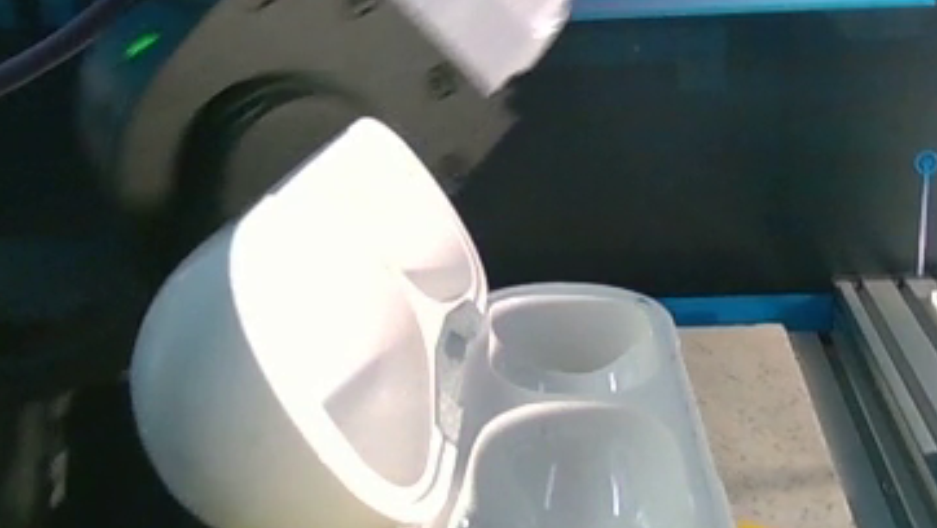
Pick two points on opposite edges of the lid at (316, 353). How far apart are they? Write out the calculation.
True span ≈ 2.2 cm
Edges: (220, 232), (438, 505)
Span in pixels = √((438 - 220)² + (505 - 232)²) = 349 px
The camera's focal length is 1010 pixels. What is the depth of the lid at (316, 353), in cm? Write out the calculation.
Depth = focal length · true span / span in pixels = 1010 · 2.2 / 349 = 6.4 cm
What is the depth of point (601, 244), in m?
0.728
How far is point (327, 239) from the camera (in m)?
0.075
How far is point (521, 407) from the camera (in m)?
0.075
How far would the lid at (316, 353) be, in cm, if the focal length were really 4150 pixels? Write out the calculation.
Depth = focal length · true span / span in pixels = 4150 · 2.2 / 349 = 26.2 cm
